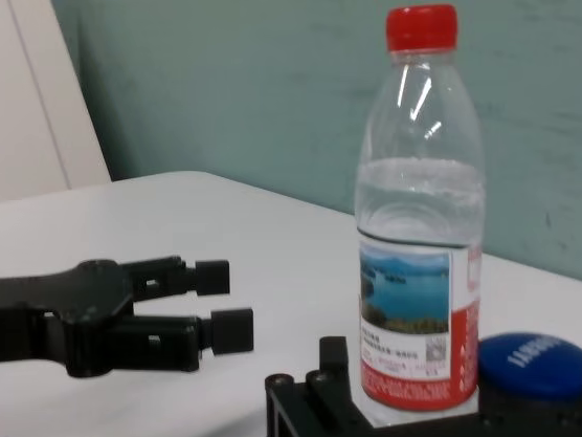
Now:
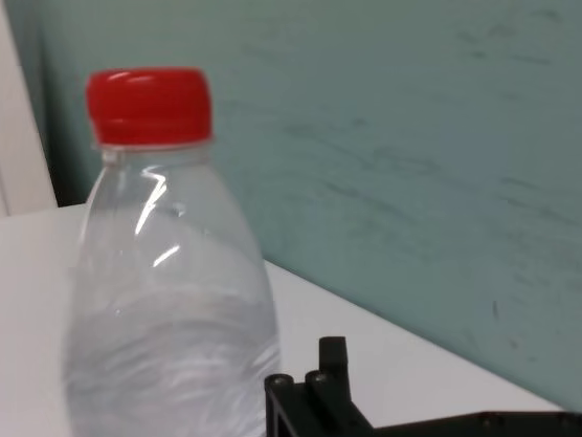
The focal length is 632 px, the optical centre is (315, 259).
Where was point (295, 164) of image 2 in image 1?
[361, 121]
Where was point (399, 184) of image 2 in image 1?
hidden
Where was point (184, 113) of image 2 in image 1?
[446, 30]
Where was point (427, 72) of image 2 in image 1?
[489, 34]
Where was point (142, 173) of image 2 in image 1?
[418, 68]
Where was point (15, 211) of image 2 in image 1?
[74, 185]
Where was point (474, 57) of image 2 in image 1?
[531, 19]
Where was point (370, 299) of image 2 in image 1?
hidden
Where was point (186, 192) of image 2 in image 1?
[441, 79]
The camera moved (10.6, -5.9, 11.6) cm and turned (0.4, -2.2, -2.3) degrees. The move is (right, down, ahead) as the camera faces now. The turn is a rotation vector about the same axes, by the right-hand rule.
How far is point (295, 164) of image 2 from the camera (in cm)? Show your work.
In image 1: (361, 121)
Lens distortion: small
With the camera's turn undone = (361, 121) rotated by (-0.4, 2.2, 2.3) degrees = (391, 128)
Disparity in x = 391 - 295 = 96 px
Pixels from centre = 391 - 315 = 76 px
Depth = (focal length · move right - pixels from centre · move ahead) / disparity = (632 · 10.6 - 76 · 11.6) / 96 = (6699.2 - 881.6) / 96 = 5817.6 / 96 = 60.6 cm
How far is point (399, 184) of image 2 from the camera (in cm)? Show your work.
In image 1: hidden, so can't triangulate
Depth ≈ 50.1 cm
